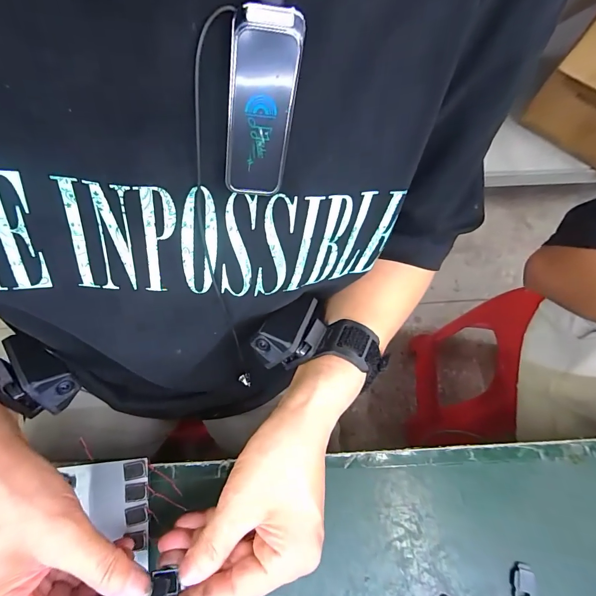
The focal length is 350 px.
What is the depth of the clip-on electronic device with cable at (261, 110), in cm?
14.6
